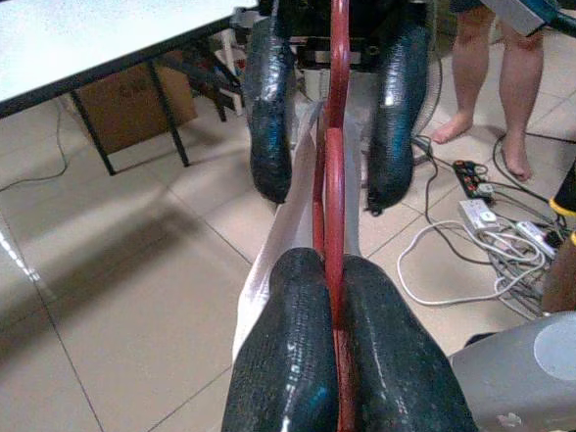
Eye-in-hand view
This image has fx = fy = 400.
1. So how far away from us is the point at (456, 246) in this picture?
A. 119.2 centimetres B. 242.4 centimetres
A.
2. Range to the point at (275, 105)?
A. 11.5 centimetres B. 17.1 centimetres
A.
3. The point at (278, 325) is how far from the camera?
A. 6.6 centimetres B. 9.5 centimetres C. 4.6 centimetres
A.
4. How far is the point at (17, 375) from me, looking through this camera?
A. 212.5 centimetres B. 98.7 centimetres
B.
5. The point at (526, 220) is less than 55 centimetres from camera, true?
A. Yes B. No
B.
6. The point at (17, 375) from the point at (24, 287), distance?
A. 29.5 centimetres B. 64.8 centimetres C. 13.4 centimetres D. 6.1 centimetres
A.
